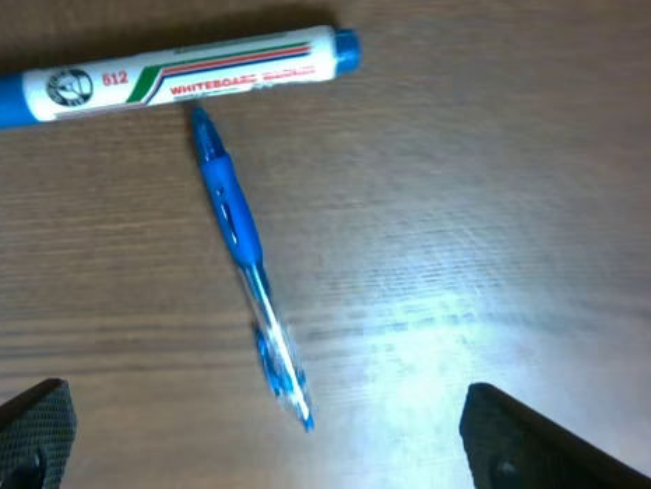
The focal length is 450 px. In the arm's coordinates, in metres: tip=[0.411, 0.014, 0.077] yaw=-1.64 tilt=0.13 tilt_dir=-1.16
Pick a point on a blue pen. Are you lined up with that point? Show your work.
Blue pen: at (278, 355)
Where the gripper would land: (247, 258)
Error right in the image ≈ 0.013 m
Error up in the image ≈ -0.047 m
Image right, in the arm's axes = (cos(yaw), sin(yaw)) = (cos(-1.64), sin(-1.64)) = (-0.069, -0.998)
Image up, in the arm's axes = (-sin(yaw), cos(yaw)) = (0.998, -0.069)
Move = error right × image right + error up × image up = 0.013 × (-0.069, -0.998) + (-0.047) × (0.998, -0.069) = (-0.048, -0.010) m
New position = tip + move = (0.411, 0.014) + (-0.048, -0.010) = (0.363, 0.004) m
Distance to move = √((-0.048)² + (-0.010)²) = 0.049 m
Lined up (within 0.02 m)? 0.049 ≥ 0.02, so no
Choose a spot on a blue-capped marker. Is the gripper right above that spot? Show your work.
Blue-capped marker: at (309, 55)
Where the gripper would land: (247, 258)
Error right in the image ≈ 0.019 m
Error up in the image ≈ 0.068 m
Image right, in the arm's axes = (cos(yaw), sin(yaw)) = (cos(-1.64), sin(-1.64)) = (-0.069, -0.998)
Image up, in the arm's axes = (-sin(yaw), cos(yaw)) = (0.998, -0.069)
Move = error right × image right + error up × image up = 0.019 × (-0.069, -0.998) + 0.068 × (0.998, -0.069) = (0.067, -0.024) m
New position = tip + move = (0.411, 0.014) + (0.067, -0.024) = (0.478, -0.010) m
Distance to move = √(0.067² + (-0.024)²) = 0.071 m
Lined up (within 0.02 m)? 0.071 ≥ 0.02, so no
